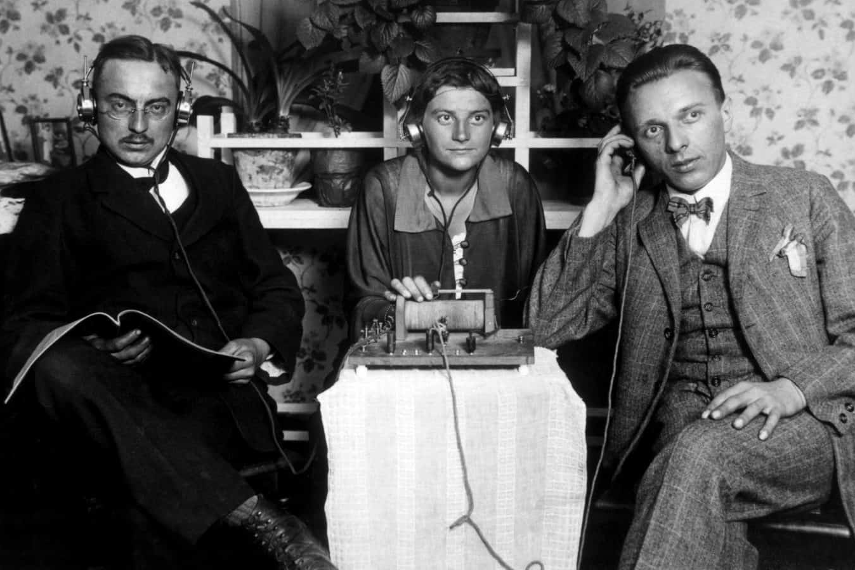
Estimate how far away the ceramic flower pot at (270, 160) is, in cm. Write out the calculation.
Edge pixels: (232, 158), (309, 158)
Actual size ≈ 28.2 cm
Size in the image = 309 - 232 = 77 px
Focal length ≈ 880 px
Distance from the camera = focal length * actual size / size in the image = 880 * 28.2 / 77 = 322.3 cm
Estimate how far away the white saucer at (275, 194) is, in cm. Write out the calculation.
Edge pixels: (248, 194), (311, 186)
Actual size ≈ 23.5 cm
Size in the image = sqrt((311 - 248)^2 + (194 - 186)^2) = 64 px
Distance from the camera = focal length * actual size / size in the image = 880 * 23.5 / 64 = 323.1 cm
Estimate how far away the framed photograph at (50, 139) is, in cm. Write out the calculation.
Edge pixels: (55, 117), (55, 168)
Actual size ≈ 21.5 cm
Size in the image = 168 - 117 = 51 px
Distance from the camera = focal length * actual size / size in the image = 880 * 21.5 / 51 = 371.0 cm
